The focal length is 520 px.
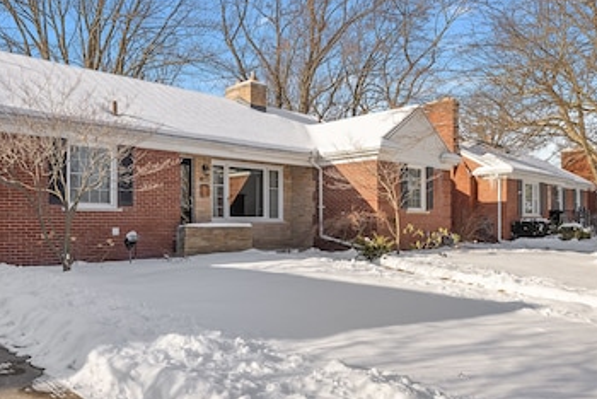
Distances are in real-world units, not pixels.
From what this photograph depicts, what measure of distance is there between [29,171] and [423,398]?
8.47 m

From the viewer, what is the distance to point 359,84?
31.7 metres

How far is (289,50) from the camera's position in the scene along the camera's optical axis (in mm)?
30799

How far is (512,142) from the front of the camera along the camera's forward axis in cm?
1420

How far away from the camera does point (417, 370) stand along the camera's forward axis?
14.7 feet

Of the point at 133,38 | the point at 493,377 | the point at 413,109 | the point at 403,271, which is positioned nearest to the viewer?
the point at 493,377

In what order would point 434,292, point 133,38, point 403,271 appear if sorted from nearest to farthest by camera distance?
1. point 434,292
2. point 403,271
3. point 133,38

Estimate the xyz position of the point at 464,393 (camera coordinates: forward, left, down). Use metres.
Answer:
(4.00, -1.21, 1.45)

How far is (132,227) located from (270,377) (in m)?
8.90

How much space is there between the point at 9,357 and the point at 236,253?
8.86 metres

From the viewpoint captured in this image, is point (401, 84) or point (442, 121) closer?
point (442, 121)

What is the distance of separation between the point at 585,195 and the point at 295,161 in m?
26.8

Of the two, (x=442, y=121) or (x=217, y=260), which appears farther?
(x=442, y=121)

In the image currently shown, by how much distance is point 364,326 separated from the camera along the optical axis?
591 cm

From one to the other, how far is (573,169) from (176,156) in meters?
32.4

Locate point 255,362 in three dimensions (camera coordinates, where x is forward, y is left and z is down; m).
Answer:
(4.25, 0.38, 1.36)

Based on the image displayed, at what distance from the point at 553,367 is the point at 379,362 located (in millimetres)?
1582

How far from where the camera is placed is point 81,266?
10086 millimetres

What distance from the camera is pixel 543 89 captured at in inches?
497

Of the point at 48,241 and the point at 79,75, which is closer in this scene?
the point at 48,241

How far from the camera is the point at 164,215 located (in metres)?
12.7

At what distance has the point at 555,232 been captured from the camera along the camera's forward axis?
2751 cm

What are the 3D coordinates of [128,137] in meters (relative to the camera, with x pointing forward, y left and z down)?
(11.47, 3.89, -1.42)
